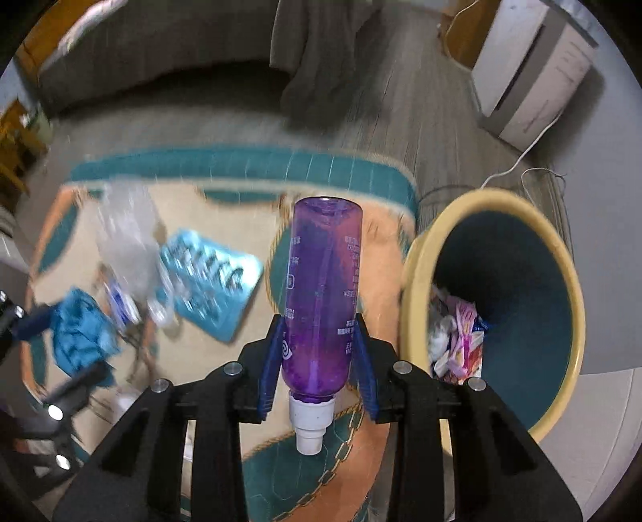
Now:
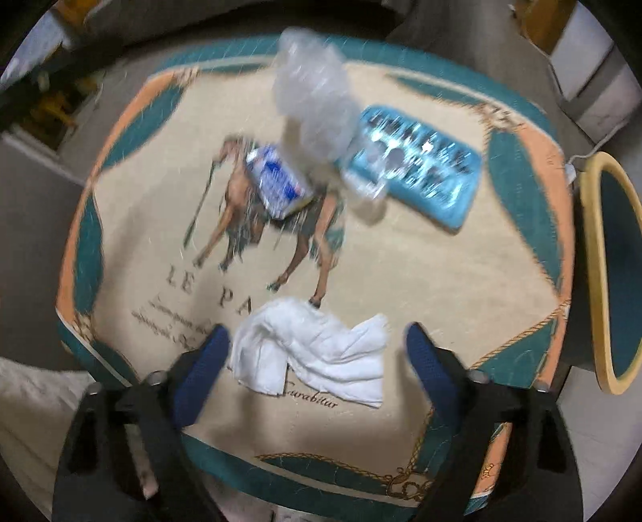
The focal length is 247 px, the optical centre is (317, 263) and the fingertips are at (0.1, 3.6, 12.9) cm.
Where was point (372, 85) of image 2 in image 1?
[184, 206]
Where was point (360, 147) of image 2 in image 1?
[161, 280]
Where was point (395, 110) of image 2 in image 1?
[192, 234]
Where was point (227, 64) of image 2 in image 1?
[101, 187]
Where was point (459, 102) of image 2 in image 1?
[259, 201]
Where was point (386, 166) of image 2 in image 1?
[181, 292]
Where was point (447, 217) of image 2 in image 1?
[218, 333]
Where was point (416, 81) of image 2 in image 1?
[220, 190]
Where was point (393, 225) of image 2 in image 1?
[185, 341]
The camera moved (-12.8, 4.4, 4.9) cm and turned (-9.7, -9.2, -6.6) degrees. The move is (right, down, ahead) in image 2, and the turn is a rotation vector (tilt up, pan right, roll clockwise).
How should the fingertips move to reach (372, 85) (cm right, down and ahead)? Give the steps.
Same point in image 1: (184, 206)
Lens distortion: too large to triangulate
Depth by eye: about 16.0 cm
Right of the camera: about 4.5 cm
Down from the camera: about -14.5 cm
From the fingertips = (right, down, depth) - fingertips = (4.5, -14.5, 16.0) - (0.1, 3.6, 12.9) = (4.4, -18.1, 3.1) cm
Between the fingers? no
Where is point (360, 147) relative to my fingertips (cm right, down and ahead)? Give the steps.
Same point in image 1: (161, 280)
Lens distortion: too large to triangulate
Depth by eye: about 14.4 cm
Right of the camera: about 2.8 cm
Down from the camera: about -7.4 cm
From the fingertips = (right, down, depth) - fingertips = (2.8, -7.4, 14.4) - (0.1, 3.6, 12.9) = (2.7, -11.0, 1.5) cm
Between the fingers? no
